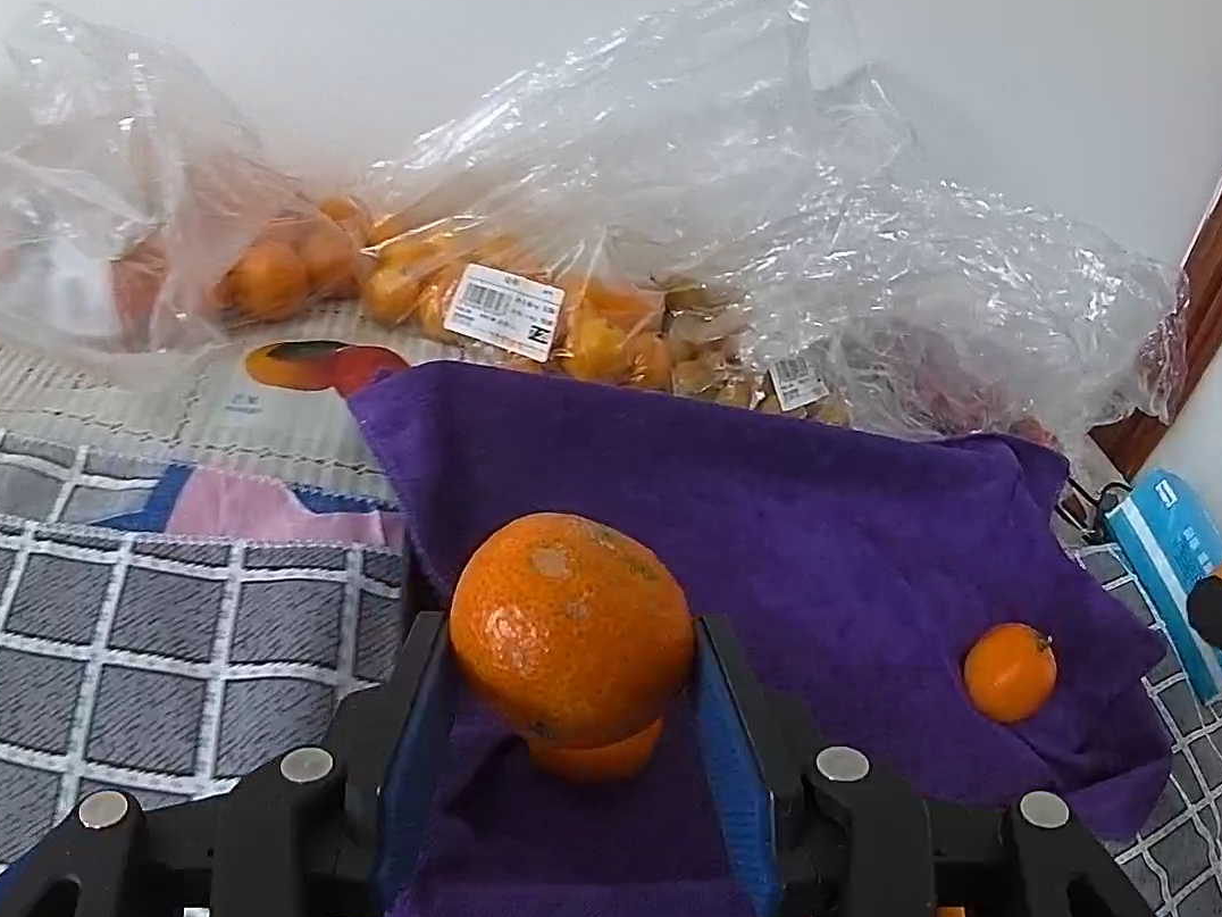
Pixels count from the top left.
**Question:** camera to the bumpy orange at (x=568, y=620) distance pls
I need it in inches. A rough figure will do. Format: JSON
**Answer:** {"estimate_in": 4}

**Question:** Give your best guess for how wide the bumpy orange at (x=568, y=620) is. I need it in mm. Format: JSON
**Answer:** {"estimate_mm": 39}

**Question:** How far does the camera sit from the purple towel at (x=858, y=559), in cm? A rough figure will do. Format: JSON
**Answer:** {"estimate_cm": 30}

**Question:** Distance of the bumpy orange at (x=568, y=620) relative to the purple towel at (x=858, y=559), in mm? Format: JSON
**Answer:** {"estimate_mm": 240}

